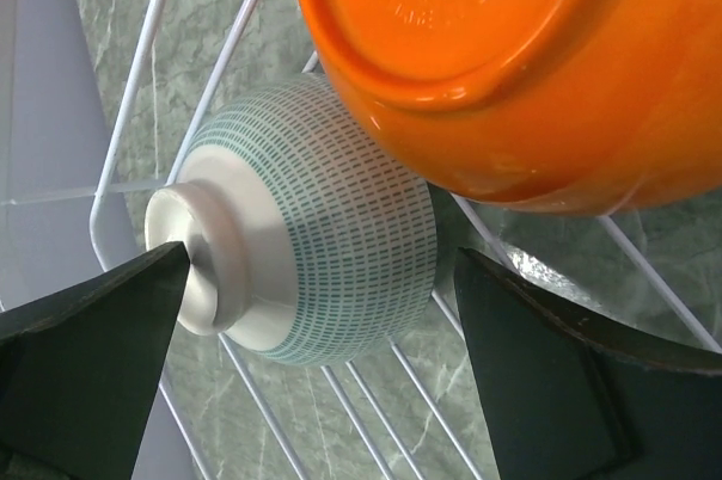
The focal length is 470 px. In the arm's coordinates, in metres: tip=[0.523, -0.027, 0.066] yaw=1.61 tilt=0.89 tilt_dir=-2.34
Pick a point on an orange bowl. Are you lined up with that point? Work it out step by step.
Orange bowl: pixel (528, 54)
Where the gripper would land, going straight down: (319, 255)
Gap right in the image ~ 0.071 m
Gap up in the image ~ 0.060 m
Image right, in the arm's axes = (cos(yaw), sin(yaw)) = (cos(1.61), sin(1.61)) = (-0.039, 0.999)
Image up, in the arm's axes = (-sin(yaw), cos(yaw)) = (-0.999, -0.039)
Move = gap right * image right + gap up * image up = 0.071 * (-0.039, 0.999) + 0.060 * (-0.999, -0.039) = (-0.063, 0.069) m
Target = tip + move = (0.523, -0.027) + (-0.063, 0.069) = (0.460, 0.042) m
Length of the move = sqrt((-0.063)**2 + 0.069**2) = 0.093 m
Lined up (within 0.02 m)? 0.093 >= 0.02, so no
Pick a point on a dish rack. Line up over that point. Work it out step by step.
Dish rack: pixel (2, 271)
Where the gripper would land, going straight down: (319, 255)
Gap right in the image ~ -0.103 m
Gap up in the image ~ -0.016 m
Image right, in the arm's axes = (cos(yaw), sin(yaw)) = (cos(1.61), sin(1.61)) = (-0.039, 0.999)
Image up, in the arm's axes = (-sin(yaw), cos(yaw)) = (-0.999, -0.039)
Move = gap right * image right + gap up * image up = -0.103 * (-0.039, 0.999) + (-0.016) * (-0.999, -0.039) = (0.020, -0.102) m
Target = tip + move = (0.523, -0.027) + (0.020, -0.102) = (0.543, -0.129) m
Length of the move = sqrt(0.020**2 + (-0.102)**2) = 0.104 m
Lined up already (within 0.02 m)? 0.104 >= 0.02, so no
